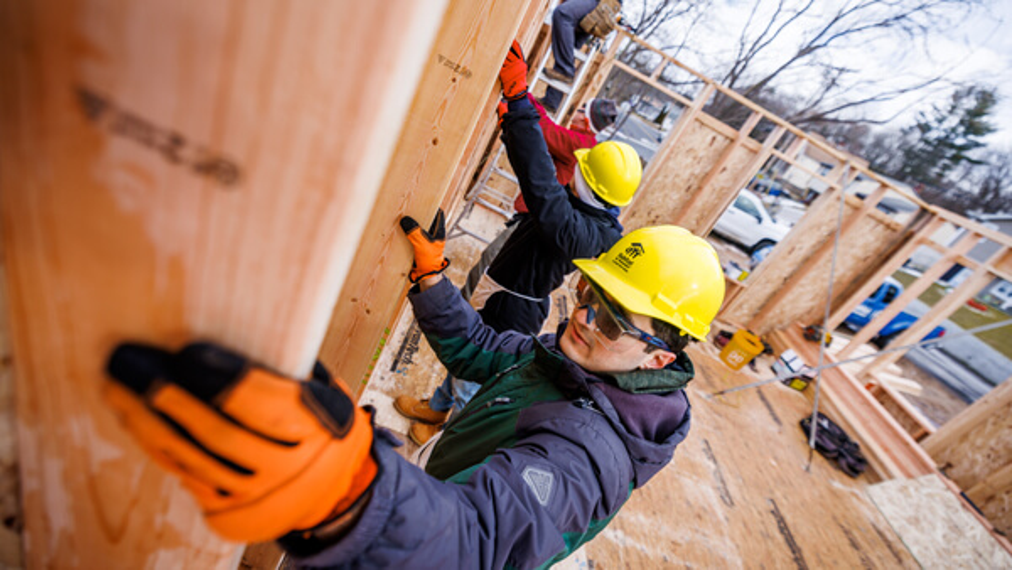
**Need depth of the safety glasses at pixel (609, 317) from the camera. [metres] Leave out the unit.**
0.775

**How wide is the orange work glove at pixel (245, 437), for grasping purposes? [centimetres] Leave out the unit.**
11.2

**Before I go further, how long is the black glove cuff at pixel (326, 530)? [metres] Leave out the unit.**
0.094

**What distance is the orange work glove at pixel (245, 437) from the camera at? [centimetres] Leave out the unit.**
33.2

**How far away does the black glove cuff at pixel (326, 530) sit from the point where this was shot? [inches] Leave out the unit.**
15.3

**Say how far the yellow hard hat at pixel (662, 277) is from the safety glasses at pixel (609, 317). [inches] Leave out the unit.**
5.0

